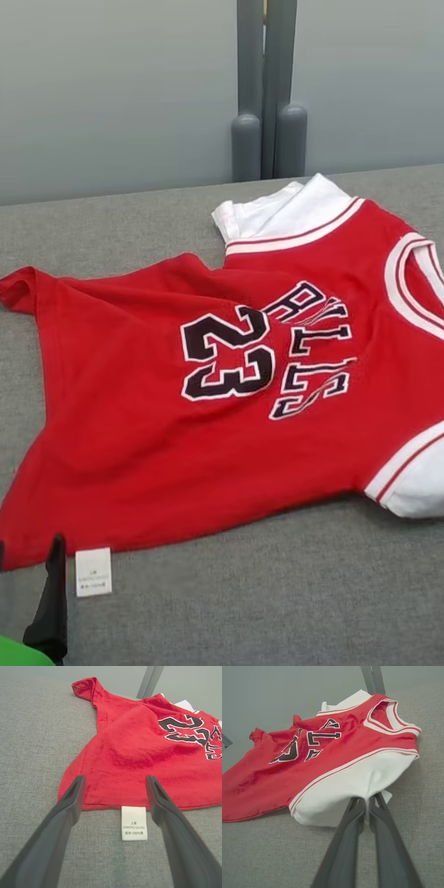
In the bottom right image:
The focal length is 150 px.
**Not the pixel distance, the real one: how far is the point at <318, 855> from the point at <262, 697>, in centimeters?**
~86.3 cm

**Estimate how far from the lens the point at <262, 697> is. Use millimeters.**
About 815 mm from the camera.

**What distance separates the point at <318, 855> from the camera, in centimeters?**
Depth: 18.1 cm.

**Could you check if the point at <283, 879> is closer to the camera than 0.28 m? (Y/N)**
Y

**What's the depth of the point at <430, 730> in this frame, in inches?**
It's 8.2 in away.

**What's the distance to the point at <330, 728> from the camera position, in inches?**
Maybe 11.6 in.

